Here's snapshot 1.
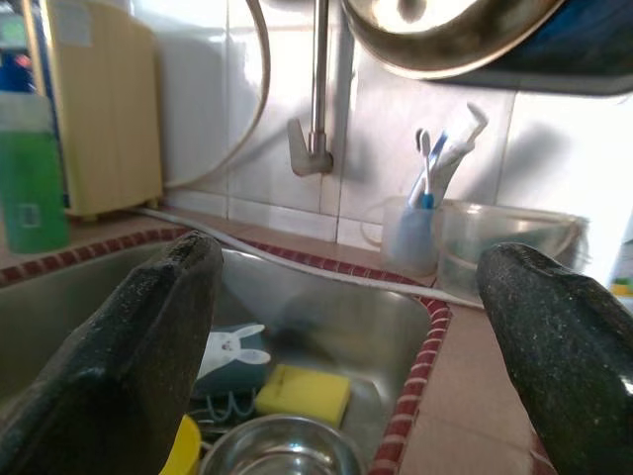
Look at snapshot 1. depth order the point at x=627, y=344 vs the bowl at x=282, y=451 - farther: the bowl at x=282, y=451
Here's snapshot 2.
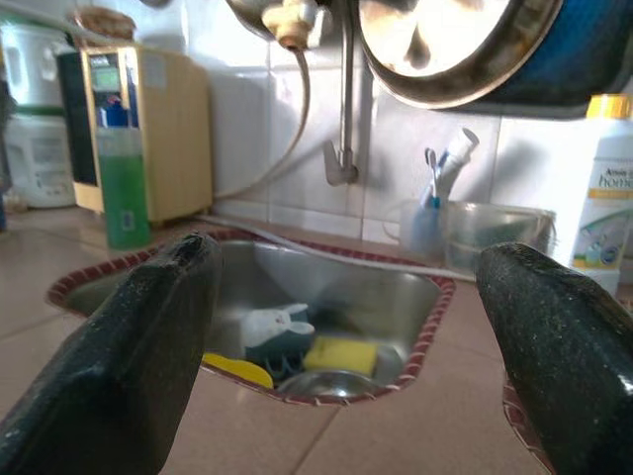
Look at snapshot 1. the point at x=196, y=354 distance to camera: 8.2 centimeters
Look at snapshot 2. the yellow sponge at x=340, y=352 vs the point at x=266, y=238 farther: the point at x=266, y=238
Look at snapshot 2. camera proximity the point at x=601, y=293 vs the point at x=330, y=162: the point at x=601, y=293
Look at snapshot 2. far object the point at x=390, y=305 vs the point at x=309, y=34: the point at x=390, y=305
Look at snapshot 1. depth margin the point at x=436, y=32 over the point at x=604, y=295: 30.7 centimeters
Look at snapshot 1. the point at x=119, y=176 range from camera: 56.8 centimeters
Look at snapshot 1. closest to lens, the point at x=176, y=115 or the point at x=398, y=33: the point at x=398, y=33
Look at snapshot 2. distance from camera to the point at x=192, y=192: 72.9 centimeters
